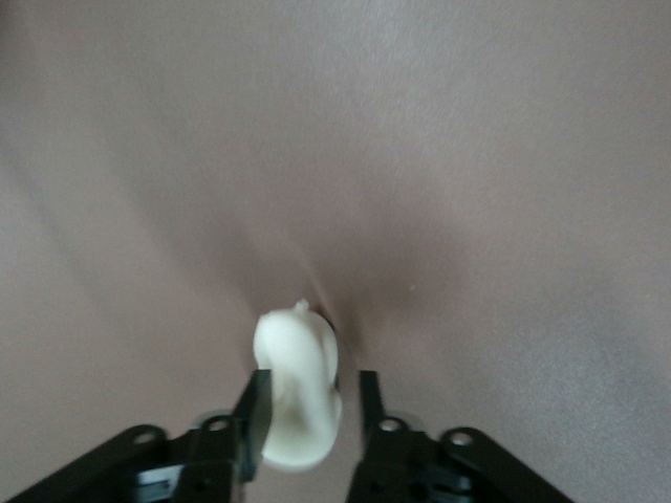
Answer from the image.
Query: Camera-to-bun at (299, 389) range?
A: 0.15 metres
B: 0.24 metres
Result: A
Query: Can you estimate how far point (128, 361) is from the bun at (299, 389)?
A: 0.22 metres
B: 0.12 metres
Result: B
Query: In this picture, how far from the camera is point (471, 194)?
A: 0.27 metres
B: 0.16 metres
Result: B
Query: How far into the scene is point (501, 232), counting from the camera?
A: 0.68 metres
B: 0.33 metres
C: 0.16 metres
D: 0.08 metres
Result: C
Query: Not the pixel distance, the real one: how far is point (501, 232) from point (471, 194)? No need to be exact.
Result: 0.02 metres.
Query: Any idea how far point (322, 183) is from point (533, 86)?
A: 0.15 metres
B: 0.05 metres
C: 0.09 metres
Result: C
